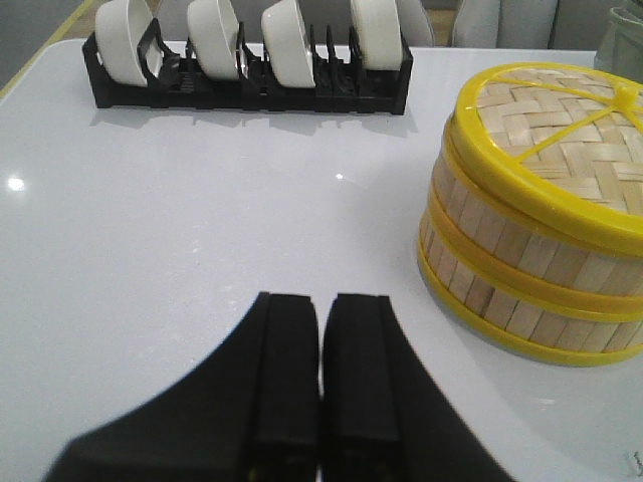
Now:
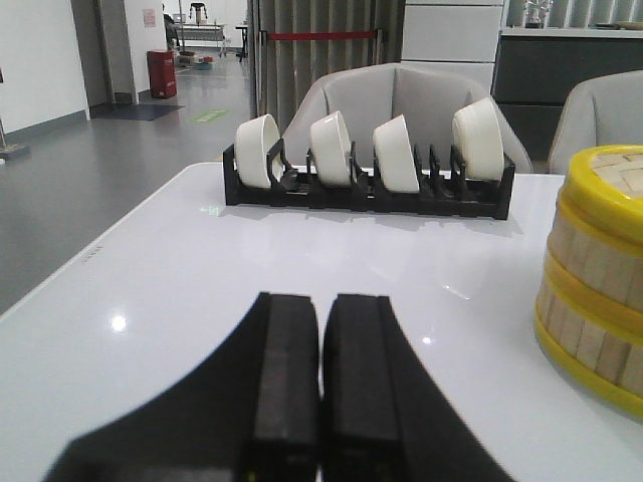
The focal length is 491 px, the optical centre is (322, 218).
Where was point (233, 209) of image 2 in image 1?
[107, 113]
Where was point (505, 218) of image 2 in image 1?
[402, 113]
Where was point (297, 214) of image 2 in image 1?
[183, 117]
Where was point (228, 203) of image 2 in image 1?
[99, 106]
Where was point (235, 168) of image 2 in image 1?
[101, 62]
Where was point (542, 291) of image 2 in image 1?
[425, 220]
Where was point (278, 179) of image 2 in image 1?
[156, 73]
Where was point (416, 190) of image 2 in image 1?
[312, 85]
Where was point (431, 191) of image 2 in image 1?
[328, 82]
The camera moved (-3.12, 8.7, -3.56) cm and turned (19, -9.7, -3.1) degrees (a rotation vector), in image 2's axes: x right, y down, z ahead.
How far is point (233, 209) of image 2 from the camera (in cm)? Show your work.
Match in image 1: (107, 113)
Lens distortion: small
Without the rotation = (107, 113) rotated by (-19, 9.7, 3.1) degrees = (205, 271)
Shift in y = 271 - 209 = 62 px
Pixels from centre = 271 - 218 = 53 px
Depth = (focal length * move down - pixels from centre * move ahead) / shift = (491 * 8.7 - 53 * (-3.56)) / 62 = (4271.7 - (-188.68)) / 62 = 4460.38 / 62 = 71.9 cm
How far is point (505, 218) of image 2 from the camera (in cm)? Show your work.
Match in image 1: (402, 113)
Lens distortion: small
Without the rotation = (402, 113) rotated by (-19, 9.7, 3.1) degrees = (491, 284)
Shift in y = 284 - 218 = 66 px
Pixels from centre = 284 - 218 = 66 px
Depth = (focal length * move down - pixels from centre * move ahead) / shift = (491 * 8.7 - 66 * (-3.56)) / 66 = (4271.7 - (-234.96)) / 66 = 4506.66 / 66 = 68.3 cm
